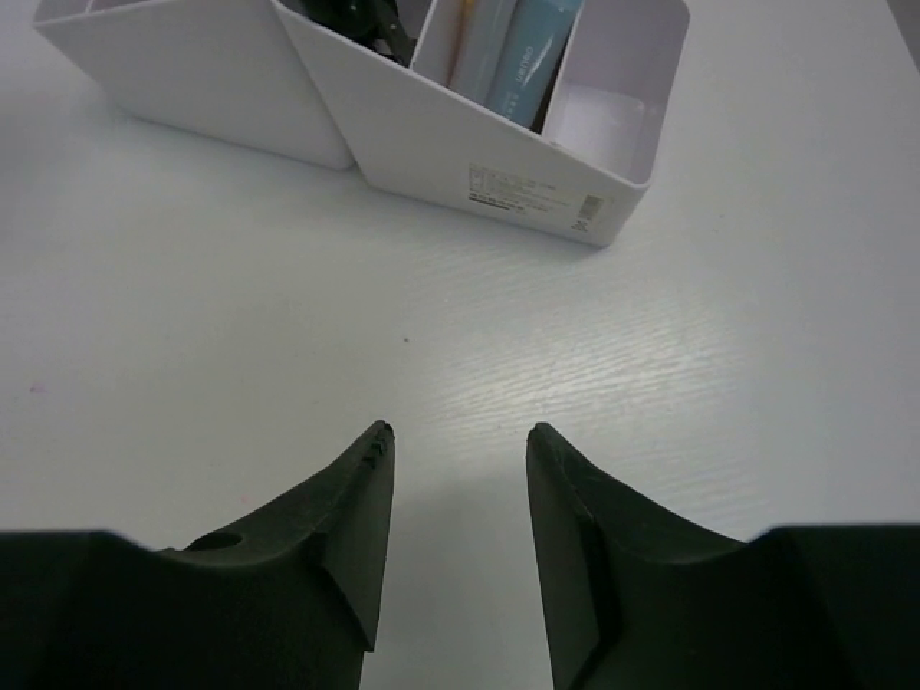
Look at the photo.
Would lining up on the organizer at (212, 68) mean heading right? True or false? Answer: False.
